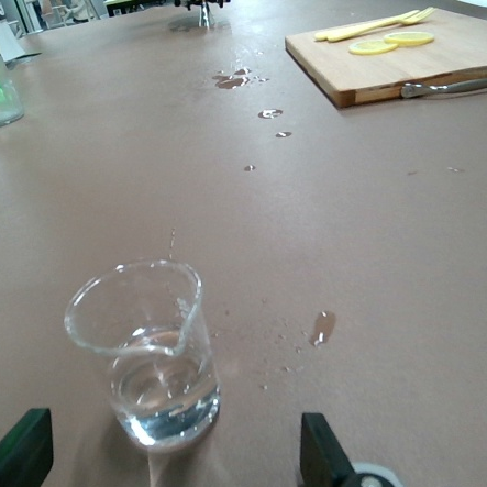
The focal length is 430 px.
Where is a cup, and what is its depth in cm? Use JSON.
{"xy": [135, 313], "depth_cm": 23.1}
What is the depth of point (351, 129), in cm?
37.9
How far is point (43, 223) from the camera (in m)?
0.33
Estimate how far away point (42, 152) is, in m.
0.48
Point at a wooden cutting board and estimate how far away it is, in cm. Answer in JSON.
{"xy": [473, 48], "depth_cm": 45.5}
